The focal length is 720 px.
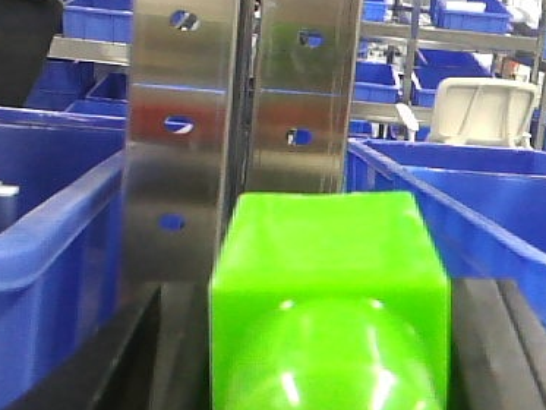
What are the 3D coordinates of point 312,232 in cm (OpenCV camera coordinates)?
(0.6, 0.4, 10.5)

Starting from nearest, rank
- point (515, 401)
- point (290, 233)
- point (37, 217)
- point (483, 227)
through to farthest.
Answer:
point (515, 401) → point (290, 233) → point (37, 217) → point (483, 227)

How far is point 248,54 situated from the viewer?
0.34 m

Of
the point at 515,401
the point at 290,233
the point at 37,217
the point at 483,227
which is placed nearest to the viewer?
the point at 515,401

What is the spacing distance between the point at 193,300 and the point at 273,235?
0.056 ft

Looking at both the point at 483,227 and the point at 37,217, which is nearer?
the point at 37,217

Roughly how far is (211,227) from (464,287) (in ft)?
0.81

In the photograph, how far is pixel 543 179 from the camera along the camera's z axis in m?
0.73

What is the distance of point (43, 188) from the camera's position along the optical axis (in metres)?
0.70

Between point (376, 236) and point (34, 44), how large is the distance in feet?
7.67

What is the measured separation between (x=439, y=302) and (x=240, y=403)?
0.091 ft

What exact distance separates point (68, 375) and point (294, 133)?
0.26 m

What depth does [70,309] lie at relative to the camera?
0.37 m

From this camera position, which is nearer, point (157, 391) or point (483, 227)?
point (157, 391)

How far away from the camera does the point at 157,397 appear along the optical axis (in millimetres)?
98

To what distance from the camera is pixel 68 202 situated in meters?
0.33

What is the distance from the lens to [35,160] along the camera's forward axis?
2.265 ft

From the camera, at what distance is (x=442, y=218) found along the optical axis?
50.7 cm

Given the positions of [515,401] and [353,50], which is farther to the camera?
[353,50]

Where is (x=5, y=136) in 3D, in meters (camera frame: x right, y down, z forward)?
(-0.246, -0.064, 0.683)

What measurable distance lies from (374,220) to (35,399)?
0.167 feet

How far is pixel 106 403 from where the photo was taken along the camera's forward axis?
0.290 ft

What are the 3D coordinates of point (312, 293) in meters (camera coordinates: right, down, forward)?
(0.005, 0.011, 0.094)
